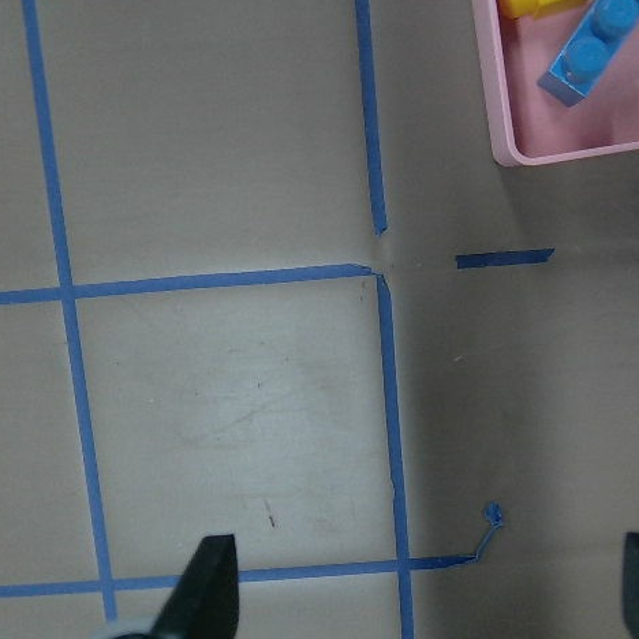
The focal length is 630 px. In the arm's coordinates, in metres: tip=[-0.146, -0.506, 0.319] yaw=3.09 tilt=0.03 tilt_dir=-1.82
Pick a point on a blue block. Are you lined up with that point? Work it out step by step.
Blue block: at (621, 4)
Where the gripper would land: (401, 353)
Offset right in the picture ≈ 0.139 m
Offset up in the picture ≈ 0.227 m
Picture right, in the arm's axes = (cos(yaw), sin(yaw)) = (cos(3.09), sin(3.09)) = (-0.999, 0.052)
Picture up, in the arm's axes = (-sin(yaw), cos(yaw)) = (-0.052, -0.999)
Move = offset right * picture right + offset up * picture up = 0.139 * (-0.999, 0.052) + 0.227 * (-0.052, -0.999) = (-0.151, -0.220) m
Target = tip + move = (-0.146, -0.506) + (-0.151, -0.220) = (-0.297, -0.726) m
Distance to move = sqrt((-0.151)^2 + (-0.220)^2) = 0.267 m
Lined up (within 0.02 m)? 0.267 >= 0.02, so no
